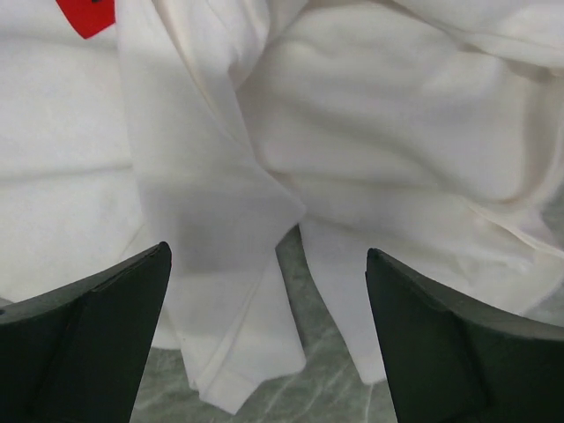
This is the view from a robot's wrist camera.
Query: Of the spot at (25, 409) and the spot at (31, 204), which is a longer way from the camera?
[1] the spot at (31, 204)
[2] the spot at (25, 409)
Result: [1]
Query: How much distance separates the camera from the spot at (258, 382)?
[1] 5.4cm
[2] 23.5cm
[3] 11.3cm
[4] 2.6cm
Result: [2]
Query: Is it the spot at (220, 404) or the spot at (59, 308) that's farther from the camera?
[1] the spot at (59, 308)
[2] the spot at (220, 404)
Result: [2]
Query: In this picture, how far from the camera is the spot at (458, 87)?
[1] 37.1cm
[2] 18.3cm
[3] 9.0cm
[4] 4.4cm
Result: [2]
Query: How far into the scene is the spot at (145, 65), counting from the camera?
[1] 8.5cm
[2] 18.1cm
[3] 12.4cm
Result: [3]
